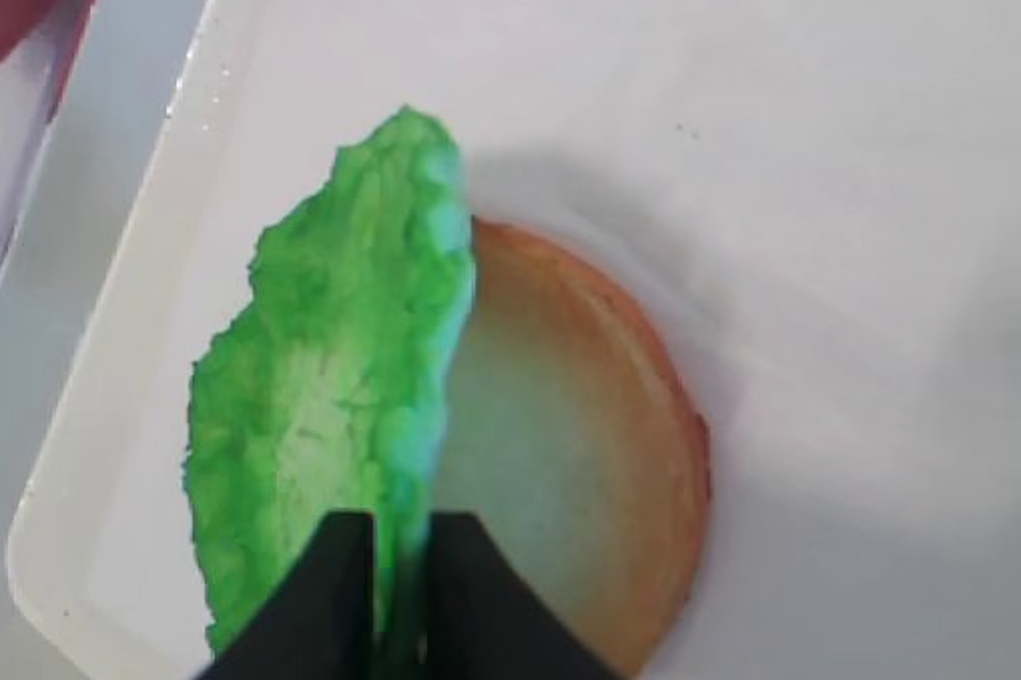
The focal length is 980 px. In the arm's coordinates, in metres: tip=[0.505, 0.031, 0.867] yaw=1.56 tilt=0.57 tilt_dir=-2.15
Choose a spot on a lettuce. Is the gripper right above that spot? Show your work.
Lettuce: at (325, 430)
Going straight down, the gripper lands at: (397, 577)
Error right in the picture ≈ -0.016 m
Error up in the picture ≈ 0.017 m
Picture right, in the arm's axes = (cos(yaw), sin(yaw)) = (cos(1.56), sin(1.56)) = (0.011, 1.000)
Picture up, in the arm's axes = (-sin(yaw), cos(yaw)) = (-1.000, 0.011)
Move = error right × picture right + error up × picture up = -0.016 × (0.011, 1.000) + 0.017 × (-1.000, 0.011) = (-0.017, -0.016) m
Goal = tip + move = (0.505, 0.031) + (-0.017, -0.016) = (0.488, 0.015) m
Length of the move = √((-0.017)² + (-0.016)²) = 0.023 m
Lined up (within 0.02 m)? 0.023 ≥ 0.02, so no
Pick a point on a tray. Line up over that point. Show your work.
Tray: at (77, 530)
Going straight down, the gripper lands at: (397, 577)
Error right in the picture ≈ -0.139 m
Error up in the picture ≈ -0.027 m (measured parallel to the ground, though from here the point appears above the landing spot)
Picture right, in the arm's axes = (cos(yaw), sin(yaw)) = (cos(1.56), sin(1.56)) = (0.011, 1.000)
Picture up, in the arm's axes = (-sin(yaw), cos(yaw)) = (-1.000, 0.011)
Move = error right × picture right + error up × picture up = -0.139 × (0.011, 1.000) + (-0.027) × (-1.000, 0.011) = (0.025, -0.139) m
Goal = tip + move = (0.505, 0.031) + (0.025, -0.139) = (0.530, -0.108) m
Length of the move = √(0.025² + (-0.139)²) = 0.141 m
Lined up already (within 0.02 m)? 0.141 ≥ 0.02, so no
